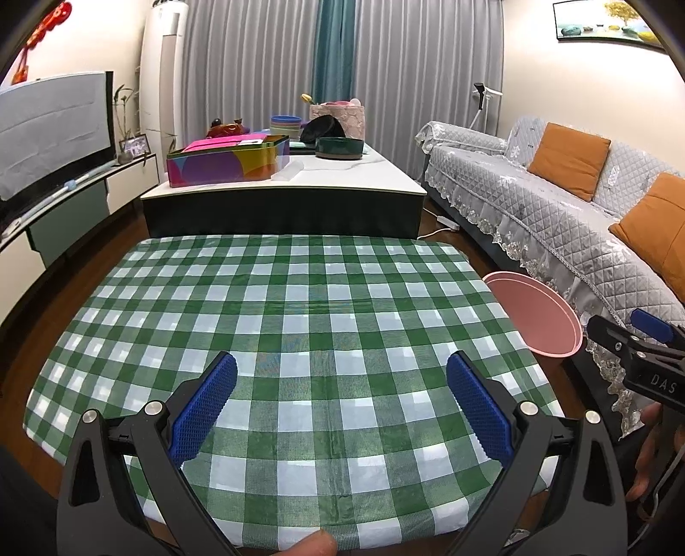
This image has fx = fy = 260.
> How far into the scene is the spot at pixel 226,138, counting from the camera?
0.509 meters
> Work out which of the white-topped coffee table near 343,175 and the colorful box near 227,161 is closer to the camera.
the colorful box
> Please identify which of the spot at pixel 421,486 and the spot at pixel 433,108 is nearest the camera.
the spot at pixel 421,486
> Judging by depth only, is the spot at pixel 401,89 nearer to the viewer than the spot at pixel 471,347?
no
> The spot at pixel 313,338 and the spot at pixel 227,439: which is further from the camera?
the spot at pixel 313,338
